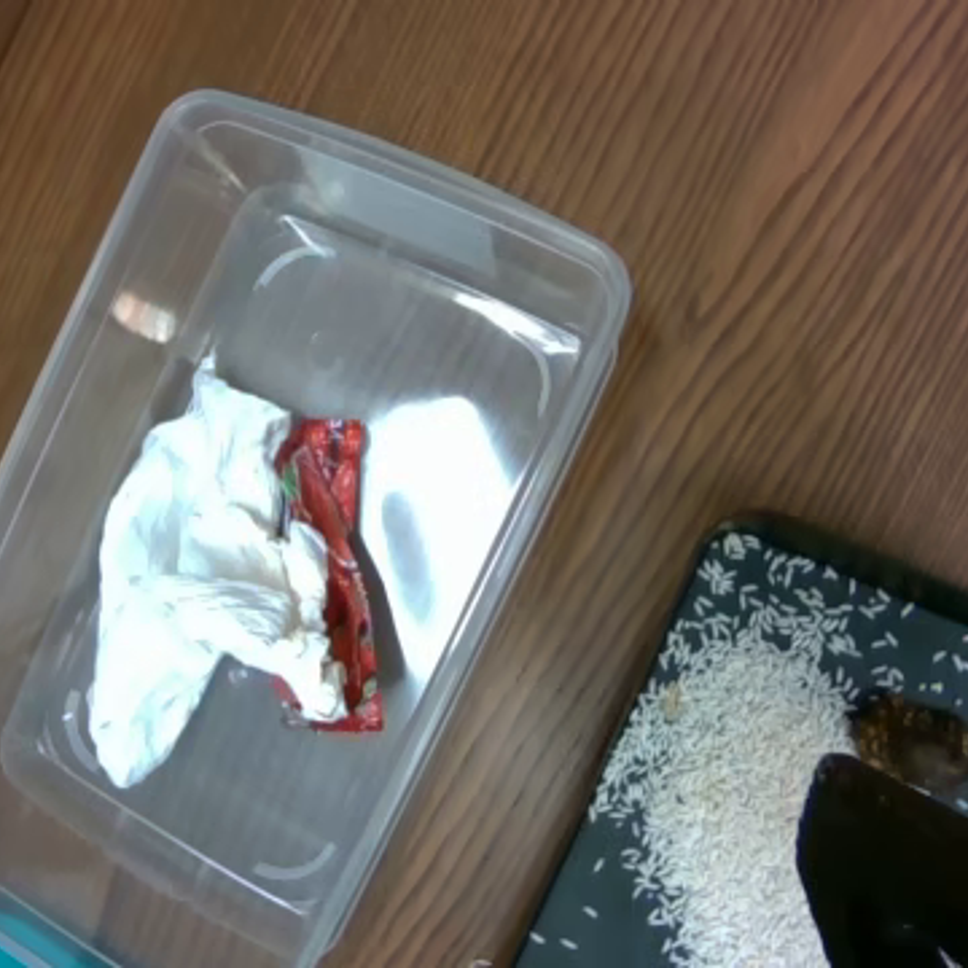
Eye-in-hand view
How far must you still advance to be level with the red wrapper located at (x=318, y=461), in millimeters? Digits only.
286
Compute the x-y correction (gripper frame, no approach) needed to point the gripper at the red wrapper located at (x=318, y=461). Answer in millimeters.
left: 29; down: 82
